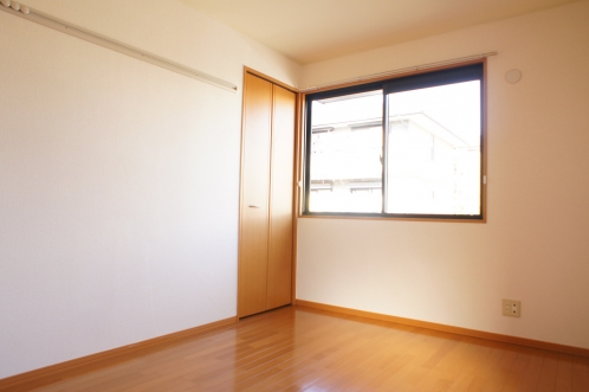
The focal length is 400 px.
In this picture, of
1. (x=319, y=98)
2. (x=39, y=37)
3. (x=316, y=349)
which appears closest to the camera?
(x=39, y=37)

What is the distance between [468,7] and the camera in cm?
309

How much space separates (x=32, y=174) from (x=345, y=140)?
288 cm

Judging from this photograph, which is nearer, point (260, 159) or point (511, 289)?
point (511, 289)

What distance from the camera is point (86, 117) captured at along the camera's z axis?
2525 millimetres

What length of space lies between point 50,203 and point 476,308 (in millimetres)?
3148

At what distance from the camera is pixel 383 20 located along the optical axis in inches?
132

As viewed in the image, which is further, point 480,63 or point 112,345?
point 480,63

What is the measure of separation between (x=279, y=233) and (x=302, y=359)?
5.51 feet

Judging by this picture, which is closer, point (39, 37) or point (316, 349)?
point (39, 37)

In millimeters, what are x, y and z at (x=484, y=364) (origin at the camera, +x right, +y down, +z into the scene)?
(1251, 1107, 2596)

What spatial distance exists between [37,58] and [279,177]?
2369 mm

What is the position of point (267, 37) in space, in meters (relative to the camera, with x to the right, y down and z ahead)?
(-0.25, -1.47, 3.77)

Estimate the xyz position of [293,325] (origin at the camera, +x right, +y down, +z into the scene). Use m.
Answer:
(0.00, 1.14, 3.51)

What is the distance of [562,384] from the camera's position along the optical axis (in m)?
2.29

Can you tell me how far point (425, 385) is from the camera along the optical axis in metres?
2.24

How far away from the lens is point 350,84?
4.12 meters

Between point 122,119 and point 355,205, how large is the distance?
2338 mm

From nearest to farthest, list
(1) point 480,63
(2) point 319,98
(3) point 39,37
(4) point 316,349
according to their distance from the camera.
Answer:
(3) point 39,37
(4) point 316,349
(1) point 480,63
(2) point 319,98

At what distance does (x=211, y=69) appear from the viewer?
3388mm

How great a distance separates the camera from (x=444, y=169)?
3550 millimetres

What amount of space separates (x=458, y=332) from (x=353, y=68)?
8.75 feet

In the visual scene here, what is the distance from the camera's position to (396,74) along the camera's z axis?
3774mm
